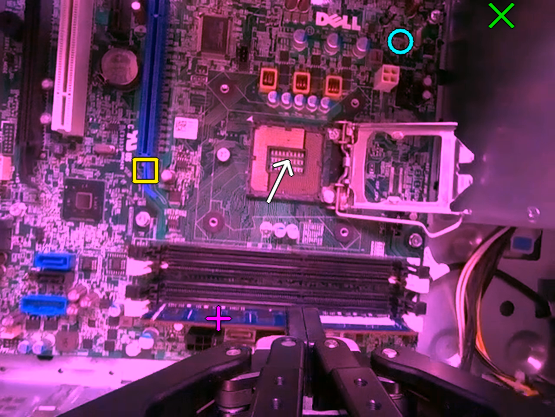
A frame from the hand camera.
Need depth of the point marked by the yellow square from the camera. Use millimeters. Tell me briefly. Roughly 173 mm.
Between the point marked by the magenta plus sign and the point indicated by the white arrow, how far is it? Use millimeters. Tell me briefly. My estimate is 92 mm.
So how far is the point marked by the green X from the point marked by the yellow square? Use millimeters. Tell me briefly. I'd say 191 mm.
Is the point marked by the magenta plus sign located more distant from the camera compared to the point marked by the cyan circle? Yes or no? No
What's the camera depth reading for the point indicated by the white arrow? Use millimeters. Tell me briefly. Approximately 194 mm.
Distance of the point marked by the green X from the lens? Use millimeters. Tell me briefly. 165 mm or so.
